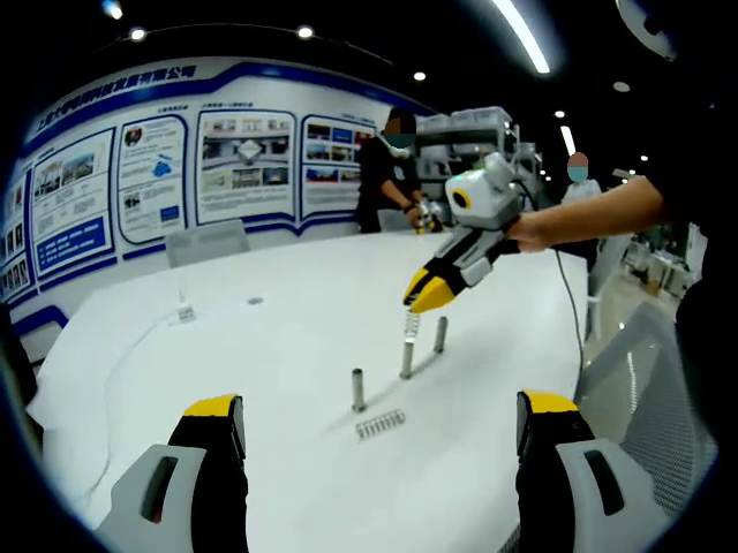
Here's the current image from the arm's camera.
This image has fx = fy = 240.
**distance from camera to pixel (411,134)? [cm] Tell me briefly.**
The estimated depth of pixel (411,134) from the camera is 139 cm.

**Quick one: depth of pixel (182,277)? [cm] Tell me briefly.**
Pixel (182,277) is at a depth of 66 cm.

**Under 300 cm from the camera, pixel (272,174)?**
Yes.

**Need the closer of pixel (235,407) and pixel (200,331) to the camera. Tell me briefly.**
Of pixel (235,407) and pixel (200,331), nearest the camera position is pixel (235,407).

